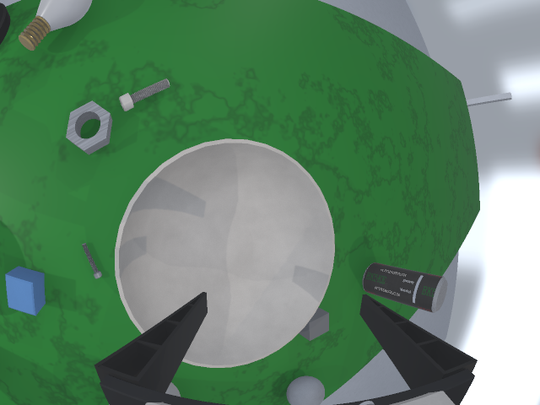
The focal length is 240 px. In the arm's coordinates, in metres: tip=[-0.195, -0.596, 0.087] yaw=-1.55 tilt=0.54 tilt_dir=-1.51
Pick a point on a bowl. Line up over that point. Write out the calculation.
Bowl: at (227, 249)
Where the gripper would land: (223, 263)
Gap right in the image ≈ 0.004 m
Gap up in the image ≈ 0.014 m
Image right, in the arm's axes = (cos(yaw), sin(yaw)) = (cos(-1.55), sin(-1.55)) = (0.021, -1.000)
Image up, in the arm's axes = (-sin(yaw), cos(yaw)) = (1.000, 0.021)
Move = gap right * image right + gap up * image up = 0.004 * (0.021, -1.000) + 0.014 * (1.000, 0.021) = (0.014, -0.004) m
Goal = tip + move = (-0.195, -0.596) + (0.014, -0.004) = (-0.181, -0.600) m
Distance to move = sqrt(0.014^2 + (-0.004)^2) = 0.015 m
Lined up before moving (within 0.02 m)? 0.015 < 0.02, so yes
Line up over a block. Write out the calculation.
Block: at (316, 325)
Where the gripper would land: (223, 263)
Gap right in the image ≈ 0.111 m
Gap up in the image ≈ -0.090 m
Image right, in the arm's axes = (cos(yaw), sin(yaw)) = (cos(-1.55), sin(-1.55)) = (0.021, -1.000)
Image up, in the arm's axes = (-sin(yaw), cos(yaw)) = (1.000, 0.021)
Move = gap right * image right + gap up * image up = 0.111 * (0.021, -1.000) + (-0.090) * (1.000, 0.021) = (-0.088, -0.113) m
Goal = tip + move = (-0.195, -0.596) + (-0.088, -0.113) = (-0.283, -0.709) m
Distance to move = sqrt((-0.088)^2 + (-0.113)^2) = 0.143 m
Lined up before moving (within 0.02 m)? 0.143 >= 0.02, so no
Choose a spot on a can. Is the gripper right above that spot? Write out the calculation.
Can: at (406, 286)
Where the gripper would land: (223, 263)
Gap right in the image ≈ 0.232 m
Gap up in the image ≈ -0.051 m
Image right, in the arm's axes = (cos(yaw), sin(yaw)) = (cos(-1.55), sin(-1.55)) = (0.021, -1.000)
Image up, in the arm's axes = (-sin(yaw), cos(yaw)) = (1.000, 0.021)
Move = gap right * image right + gap up * image up = 0.232 * (0.021, -1.000) + (-0.051) * (1.000, 0.021) = (-0.046, -0.233) m
Goal = tip + move = (-0.195, -0.596) + (-0.046, -0.233) = (-0.241, -0.829) m
Distance to move = sqrt((-0.046)^2 + (-0.233)^2) = 0.237 m
Lined up (within 0.02 m)? 0.237 >= 0.02, so no
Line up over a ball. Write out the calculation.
Ball: at (305, 391)
Where the gripper would land: (223, 263)
Gap right in the image ≈ 0.095 m
Gap up in the image ≈ -0.194 m
Image right, in the arm's axes = (cos(yaw), sin(yaw)) = (cos(-1.55), sin(-1.55)) = (0.021, -1.000)
Image up, in the arm's axes = (-sin(yaw), cos(yaw)) = (1.000, 0.021)
Move = gap right * image right + gap up * image up = 0.095 * (0.021, -1.000) + (-0.194) * (1.000, 0.021) = (-0.192, -0.099) m
Goal = tip + move = (-0.195, -0.596) + (-0.192, -0.099) = (-0.387, -0.695) m
Distance to move = sqrt((-0.192)^2 + (-0.099)^2) = 0.216 m
Lined up before moving (within 0.02 m)? 0.216 >= 0.02, so no
